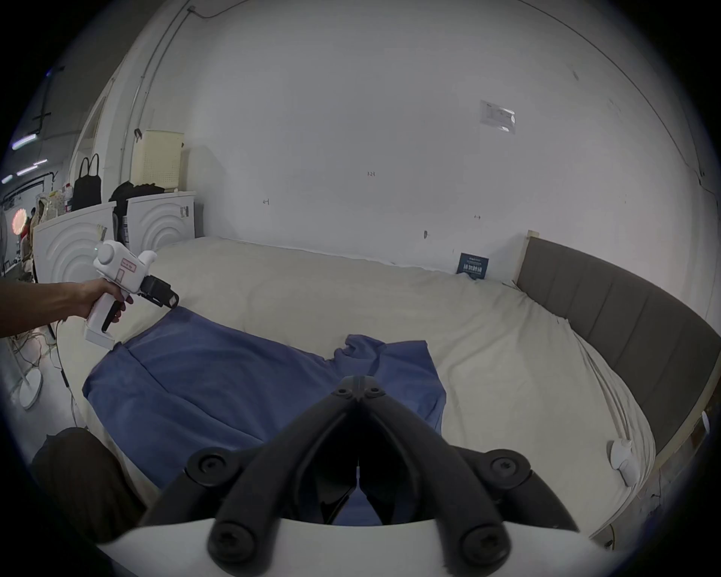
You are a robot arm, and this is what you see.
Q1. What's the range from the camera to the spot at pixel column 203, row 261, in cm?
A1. 77.8 centimeters.

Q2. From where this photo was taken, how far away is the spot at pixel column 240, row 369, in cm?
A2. 32.0 centimeters.

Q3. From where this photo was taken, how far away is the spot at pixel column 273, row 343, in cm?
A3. 38.4 centimeters.

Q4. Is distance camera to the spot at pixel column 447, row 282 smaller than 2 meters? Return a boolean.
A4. True

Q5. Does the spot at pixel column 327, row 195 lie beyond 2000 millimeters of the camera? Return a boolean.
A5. False

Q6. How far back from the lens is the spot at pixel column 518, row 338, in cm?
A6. 48.5 centimeters.

